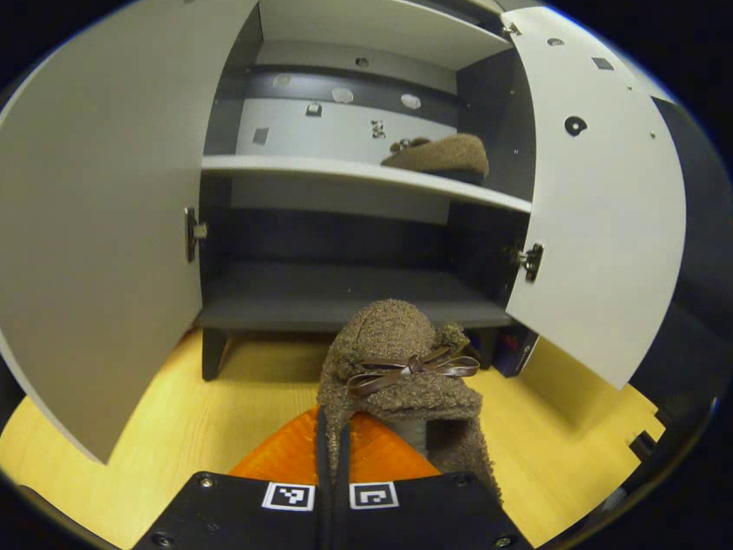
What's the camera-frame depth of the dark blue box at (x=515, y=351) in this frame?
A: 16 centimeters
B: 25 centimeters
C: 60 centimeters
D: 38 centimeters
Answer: D
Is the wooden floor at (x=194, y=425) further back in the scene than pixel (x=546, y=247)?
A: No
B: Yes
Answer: A
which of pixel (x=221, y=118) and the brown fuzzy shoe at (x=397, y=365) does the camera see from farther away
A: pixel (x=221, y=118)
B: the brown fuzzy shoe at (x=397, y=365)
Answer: A
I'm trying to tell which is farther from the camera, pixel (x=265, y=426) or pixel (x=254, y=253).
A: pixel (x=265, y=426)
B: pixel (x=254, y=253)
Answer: B
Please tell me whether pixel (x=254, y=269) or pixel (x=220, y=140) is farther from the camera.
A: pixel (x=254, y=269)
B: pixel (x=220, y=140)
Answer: A
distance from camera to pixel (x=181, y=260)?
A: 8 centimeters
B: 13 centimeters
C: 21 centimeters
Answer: C
